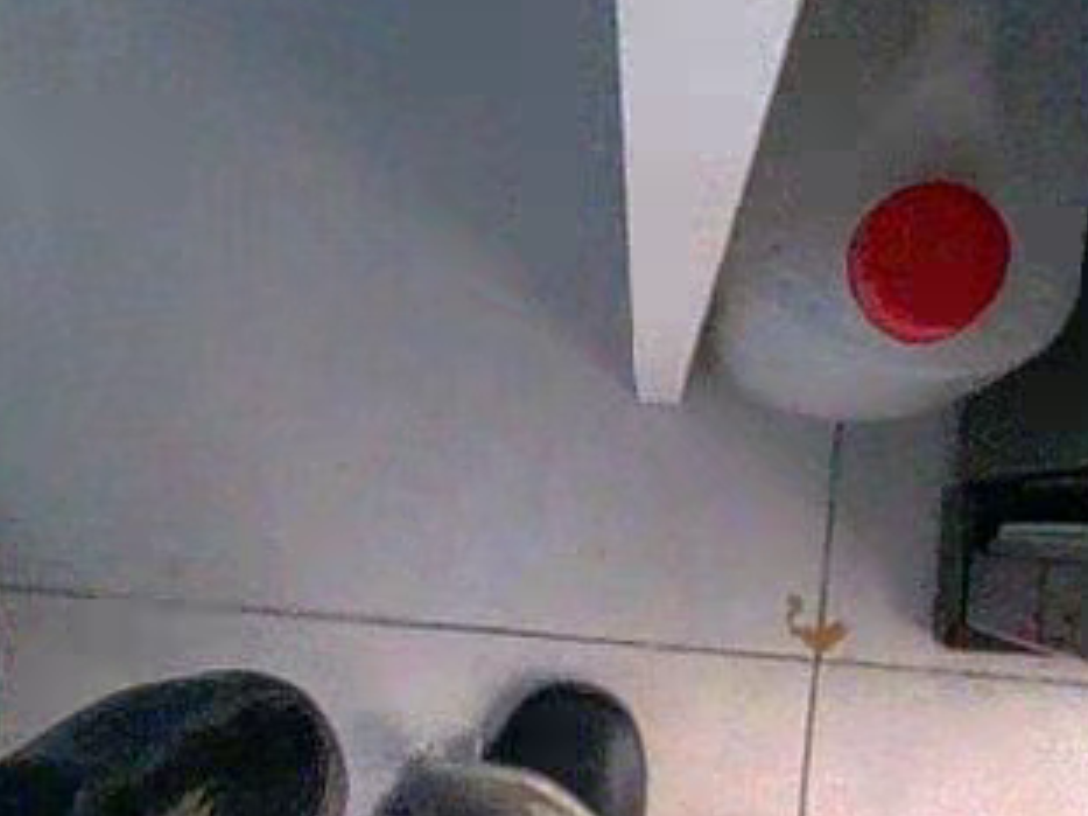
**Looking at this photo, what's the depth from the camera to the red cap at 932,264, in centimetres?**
40.6cm

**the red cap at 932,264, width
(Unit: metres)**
0.048m

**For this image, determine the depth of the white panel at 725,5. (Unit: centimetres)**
16.3cm

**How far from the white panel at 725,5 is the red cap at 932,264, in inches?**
10.1in

